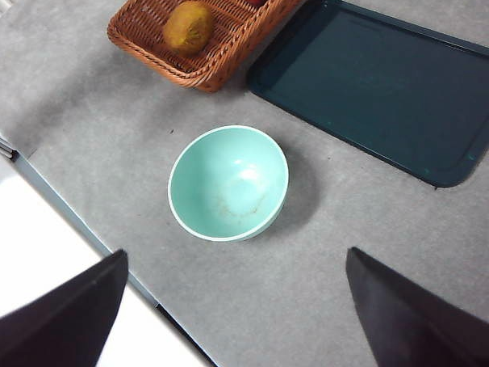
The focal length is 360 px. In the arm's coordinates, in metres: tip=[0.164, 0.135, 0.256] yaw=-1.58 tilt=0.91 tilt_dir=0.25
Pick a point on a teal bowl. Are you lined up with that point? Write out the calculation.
Teal bowl: at (229, 183)
Where the gripper would land if lowered vertically: (318, 331)
Error right in the picture ≈ -0.080 m
Error up in the picture ≈ 0.149 m
Picture right, in the arm's axes = (cos(yaw), sin(yaw)) = (cos(-1.58), sin(-1.58)) = (-0.009, -1.000)
Picture up, in the arm's axes = (-sin(yaw), cos(yaw)) = (1.000, -0.009)
Move = error right × picture right + error up × picture up = -0.080 × (-0.009, -1.000) + 0.149 × (1.000, -0.009) = (0.150, 0.079) m
New position = tip + move = (0.164, 0.135) + (0.150, 0.079) = (0.314, 0.214) m
Length of the move = √(0.150² + 0.079²) = 0.170 m
Lined up (within 0.02 m)? 0.170 ≥ 0.02, so no
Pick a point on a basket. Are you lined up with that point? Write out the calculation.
Basket: at (207, 28)
Where the gripper would land if lowered vertically: (318, 331)
Error right in the picture ≈ -0.098 m
Error up in the picture ≈ 0.347 m
Picture right, in the arm's axes = (cos(yaw), sin(yaw)) = (cos(-1.58), sin(-1.58)) = (-0.009, -1.000)
Picture up, in the arm's axes = (-sin(yaw), cos(yaw)) = (1.000, -0.009)
Move = error right × picture right + error up × picture up = -0.098 × (-0.009, -1.000) + 0.347 × (1.000, -0.009) = (0.348, 0.095) m
New position = tip + move = (0.164, 0.135) + (0.348, 0.095) = (0.512, 0.230) m
Length of the move = √(0.348² + 0.095²) = 0.361 m
Lined up (within 0.02 m)? 0.361 ≥ 0.02, so no
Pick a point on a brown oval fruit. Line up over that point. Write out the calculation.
Brown oval fruit: at (188, 27)
Where the gripper would land if lowered vertically: (318, 331)
Error right in the picture ≈ -0.117 m
Error up in the picture ≈ 0.338 m
Picture right, in the arm's axes = (cos(yaw), sin(yaw)) = (cos(-1.58), sin(-1.58)) = (-0.009, -1.000)
Picture up, in the arm's axes = (-sin(yaw), cos(yaw)) = (1.000, -0.009)
Move = error right × picture right + error up × picture up = -0.117 × (-0.009, -1.000) + 0.338 × (1.000, -0.009) = (0.339, 0.114) m
New position = tip + move = (0.164, 0.135) + (0.339, 0.114) = (0.503, 0.249) m
Length of the move = √(0.339² + 0.114²) = 0.358 m
Lined up before moving (within 0.02 m)? 0.358 ≥ 0.02, so no
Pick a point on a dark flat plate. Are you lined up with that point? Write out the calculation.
Dark flat plate: at (376, 80)
Where the gripper would land if lowered vertically: (318, 331)
Error right in the picture ≈ 0.089 m
Error up in the picture ≈ 0.251 m
Picture right, in the arm's axes = (cos(yaw), sin(yaw)) = (cos(-1.58), sin(-1.58)) = (-0.009, -1.000)
Picture up, in the arm's axes = (-sin(yaw), cos(yaw)) = (1.000, -0.009)
Move = error right × picture right + error up × picture up = 0.089 × (-0.009, -1.000) + 0.251 × (1.000, -0.009) = (0.250, -0.091) m
New position = tip + move = (0.164, 0.135) + (0.250, -0.091) = (0.414, 0.044) m
Length of the move = √(0.250² + (-0.091)²) = 0.266 m
Lined up (within 0.02 m)? 0.266 ≥ 0.02, so no
